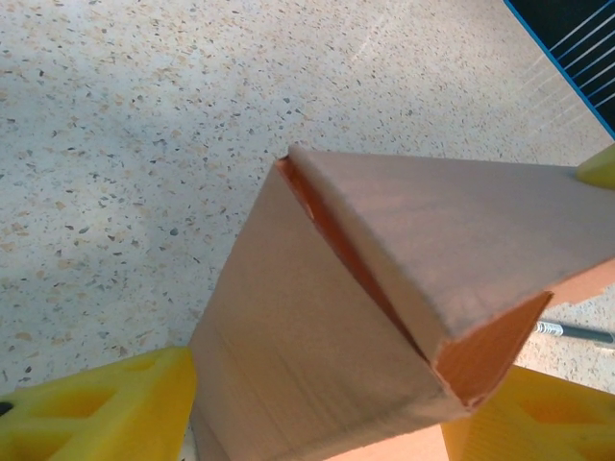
From where the camera sits, does the stick lie nearer than the surface at (90, 192)? (Y/N)
Don't guess: give "None" if it isn't shown.
Answer:
N
Locate the paper box and estimate the distance from the camera (millimeters). Don't guess: give "None" if it isn't shown.
Answer:
(317, 318), 59 millimeters
What's the distance to the surface at (543, 355) from the camera position? A rough figure will do.
Answer:
232 millimeters
